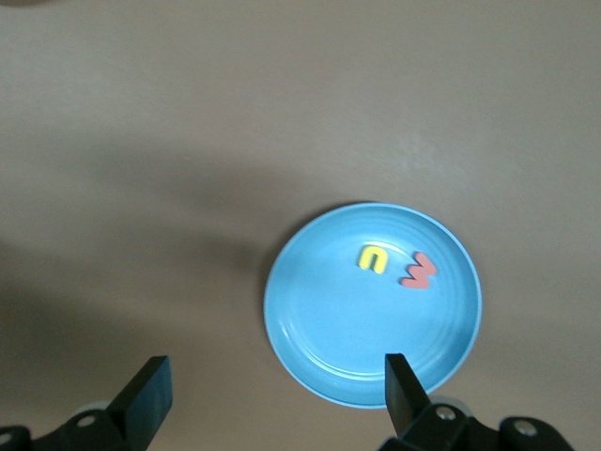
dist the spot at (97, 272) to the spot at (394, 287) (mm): 292
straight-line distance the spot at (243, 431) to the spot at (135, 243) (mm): 225
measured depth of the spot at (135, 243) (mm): 352
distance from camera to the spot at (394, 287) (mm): 347
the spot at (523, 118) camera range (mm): 324
